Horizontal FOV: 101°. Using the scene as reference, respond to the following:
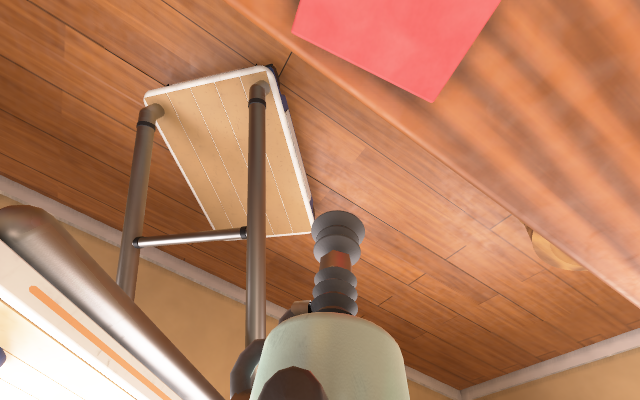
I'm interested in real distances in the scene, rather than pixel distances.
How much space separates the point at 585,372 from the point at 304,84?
8.015 ft

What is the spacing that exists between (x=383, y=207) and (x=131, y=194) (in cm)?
101.8

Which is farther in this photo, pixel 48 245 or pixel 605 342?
pixel 605 342

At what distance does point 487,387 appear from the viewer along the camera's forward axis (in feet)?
6.928

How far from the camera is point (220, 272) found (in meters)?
1.719

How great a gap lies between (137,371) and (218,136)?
2.798ft

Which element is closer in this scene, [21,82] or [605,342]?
[21,82]

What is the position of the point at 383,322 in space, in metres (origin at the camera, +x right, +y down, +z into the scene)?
(0.439, 0.847, 1.838)

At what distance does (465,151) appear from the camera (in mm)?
336

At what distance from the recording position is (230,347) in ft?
5.033

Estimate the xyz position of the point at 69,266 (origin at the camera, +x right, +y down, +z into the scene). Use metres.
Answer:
(-0.251, 0.067, 0.267)

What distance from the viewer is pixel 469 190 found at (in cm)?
119.9

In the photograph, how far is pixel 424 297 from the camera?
164.5cm

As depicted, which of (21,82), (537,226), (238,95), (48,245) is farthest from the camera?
(21,82)

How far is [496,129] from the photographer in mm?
317

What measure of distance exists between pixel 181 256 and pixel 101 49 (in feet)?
3.729

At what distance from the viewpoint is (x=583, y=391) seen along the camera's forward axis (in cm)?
166.8

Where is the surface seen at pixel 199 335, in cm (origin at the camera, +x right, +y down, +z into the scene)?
(-67.4, 75.8, 148.7)

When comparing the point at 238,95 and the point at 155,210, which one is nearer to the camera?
the point at 238,95

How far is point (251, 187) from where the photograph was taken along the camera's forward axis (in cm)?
75.0

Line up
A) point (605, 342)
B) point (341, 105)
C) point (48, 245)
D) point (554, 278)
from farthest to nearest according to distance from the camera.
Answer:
point (605, 342) → point (554, 278) → point (341, 105) → point (48, 245)

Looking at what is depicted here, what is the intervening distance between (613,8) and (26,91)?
1.821m

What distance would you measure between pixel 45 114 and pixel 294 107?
1155 mm
